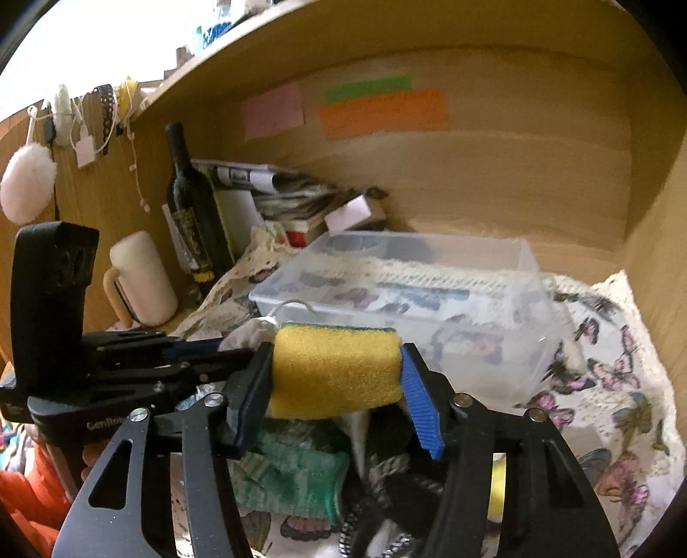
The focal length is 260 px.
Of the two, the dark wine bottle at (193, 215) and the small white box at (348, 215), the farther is the small white box.
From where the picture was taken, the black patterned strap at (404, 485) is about 0.100 metres away.
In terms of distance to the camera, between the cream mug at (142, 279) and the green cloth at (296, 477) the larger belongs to the cream mug.
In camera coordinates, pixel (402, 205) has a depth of 0.406 metres.
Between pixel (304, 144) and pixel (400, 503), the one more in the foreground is pixel (400, 503).
